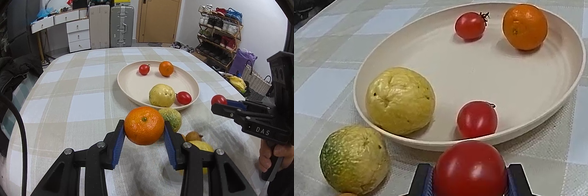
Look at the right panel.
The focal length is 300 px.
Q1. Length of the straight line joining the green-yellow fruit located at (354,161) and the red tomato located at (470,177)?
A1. 8.9 centimeters

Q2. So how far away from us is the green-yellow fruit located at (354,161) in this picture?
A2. 16.3 centimeters

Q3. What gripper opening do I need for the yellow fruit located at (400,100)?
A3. 4.8 centimeters

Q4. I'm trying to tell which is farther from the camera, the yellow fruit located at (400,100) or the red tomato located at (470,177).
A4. the yellow fruit

